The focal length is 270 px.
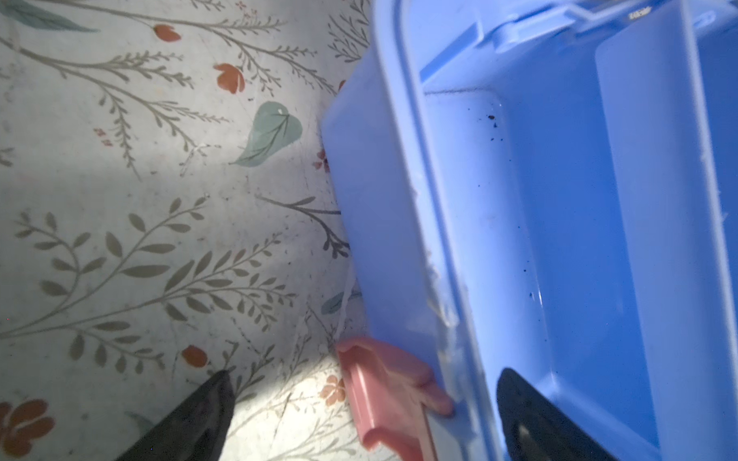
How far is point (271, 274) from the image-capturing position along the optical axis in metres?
0.12

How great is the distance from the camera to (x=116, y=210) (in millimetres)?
94

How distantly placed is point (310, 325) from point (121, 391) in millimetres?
68

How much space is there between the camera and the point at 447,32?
0.317 ft

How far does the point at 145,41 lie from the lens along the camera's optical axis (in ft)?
0.33

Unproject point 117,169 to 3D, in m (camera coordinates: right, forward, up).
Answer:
(-0.089, 0.094, 0.020)

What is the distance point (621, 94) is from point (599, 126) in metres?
0.03

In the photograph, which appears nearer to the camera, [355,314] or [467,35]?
[467,35]

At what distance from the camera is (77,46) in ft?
0.30

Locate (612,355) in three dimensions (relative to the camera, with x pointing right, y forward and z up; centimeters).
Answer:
(13.4, 15.3, -6.5)

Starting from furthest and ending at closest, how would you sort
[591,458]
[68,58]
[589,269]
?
[589,269]
[68,58]
[591,458]

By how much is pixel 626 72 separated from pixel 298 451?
0.632 feet

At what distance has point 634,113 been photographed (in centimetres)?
10.2

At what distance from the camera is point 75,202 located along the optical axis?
0.292 feet

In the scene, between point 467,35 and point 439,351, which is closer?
point 439,351

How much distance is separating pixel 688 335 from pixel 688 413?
3.8 centimetres

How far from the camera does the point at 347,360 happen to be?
0.12 meters
